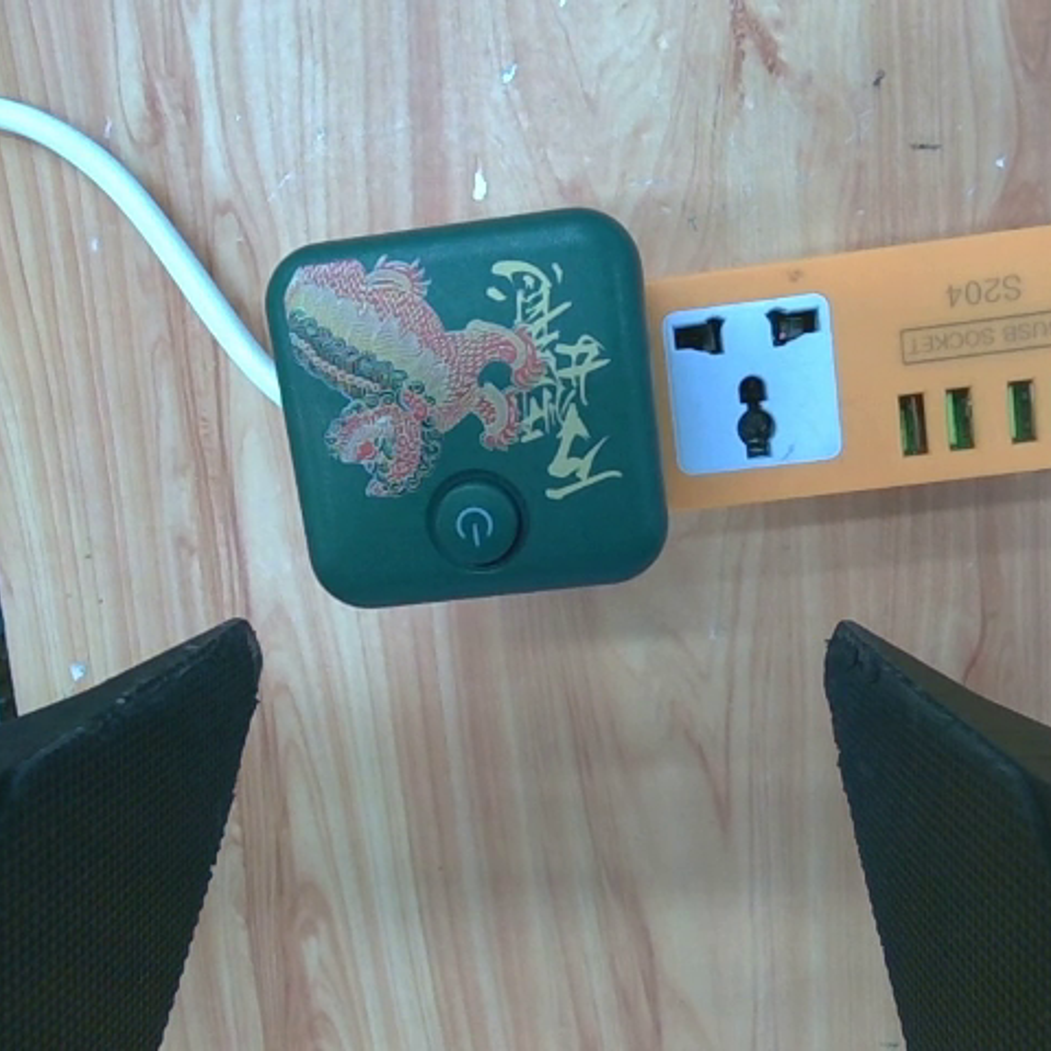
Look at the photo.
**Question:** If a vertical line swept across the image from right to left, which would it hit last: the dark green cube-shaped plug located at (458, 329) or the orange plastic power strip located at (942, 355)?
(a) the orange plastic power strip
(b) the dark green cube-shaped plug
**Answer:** (b)

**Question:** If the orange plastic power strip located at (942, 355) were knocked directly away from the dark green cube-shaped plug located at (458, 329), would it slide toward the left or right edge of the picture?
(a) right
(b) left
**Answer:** (a)

